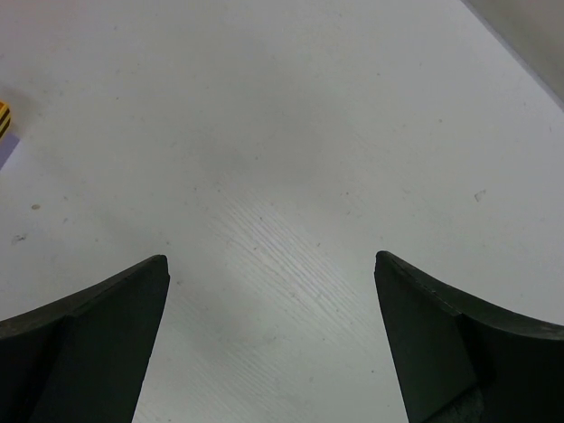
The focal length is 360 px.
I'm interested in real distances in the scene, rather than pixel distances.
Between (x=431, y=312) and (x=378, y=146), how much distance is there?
0.298m

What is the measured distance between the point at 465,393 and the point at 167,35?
14.20 inches

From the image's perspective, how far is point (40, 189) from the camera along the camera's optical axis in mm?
288

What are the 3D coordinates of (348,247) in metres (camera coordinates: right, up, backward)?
(0.064, -0.034, -0.343)

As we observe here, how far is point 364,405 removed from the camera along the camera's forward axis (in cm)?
32.3

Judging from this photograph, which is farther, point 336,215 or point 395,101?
point 395,101

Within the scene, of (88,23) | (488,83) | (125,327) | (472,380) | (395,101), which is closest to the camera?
(472,380)

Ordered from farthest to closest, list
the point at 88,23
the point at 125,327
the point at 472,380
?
the point at 88,23, the point at 125,327, the point at 472,380

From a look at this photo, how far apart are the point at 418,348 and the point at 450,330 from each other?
0.022 metres

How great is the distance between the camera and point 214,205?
319 millimetres

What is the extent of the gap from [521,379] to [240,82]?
13.12 inches

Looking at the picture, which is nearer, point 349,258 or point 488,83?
point 349,258

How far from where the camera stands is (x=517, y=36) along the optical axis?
43.8 cm

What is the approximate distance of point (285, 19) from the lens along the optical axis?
14.40 inches

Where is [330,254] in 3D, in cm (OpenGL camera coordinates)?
(4.6, -4.1, -33.7)

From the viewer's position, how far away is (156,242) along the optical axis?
303mm

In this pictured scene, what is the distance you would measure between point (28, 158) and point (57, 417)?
0.279m

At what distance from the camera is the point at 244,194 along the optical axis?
12.88 inches

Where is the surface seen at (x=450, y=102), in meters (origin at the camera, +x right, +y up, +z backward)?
(0.189, 0.122, -0.399)

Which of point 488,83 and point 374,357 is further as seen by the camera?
point 488,83

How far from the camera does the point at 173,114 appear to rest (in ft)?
1.062

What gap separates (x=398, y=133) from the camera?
0.376 metres

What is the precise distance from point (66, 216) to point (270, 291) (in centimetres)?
18.1
